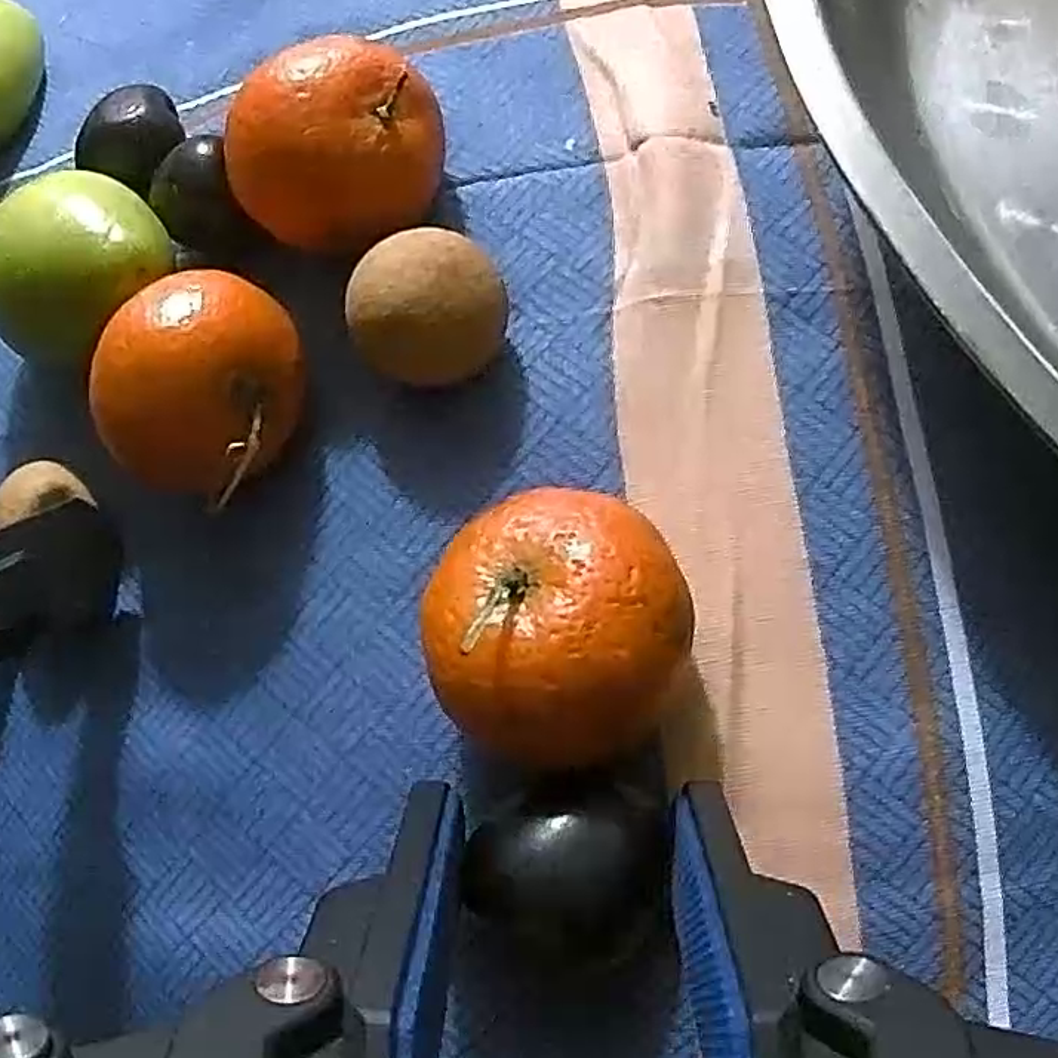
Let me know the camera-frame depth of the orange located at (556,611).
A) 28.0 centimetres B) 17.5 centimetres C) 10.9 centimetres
C
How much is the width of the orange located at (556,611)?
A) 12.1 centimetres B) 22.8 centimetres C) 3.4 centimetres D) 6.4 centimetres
C
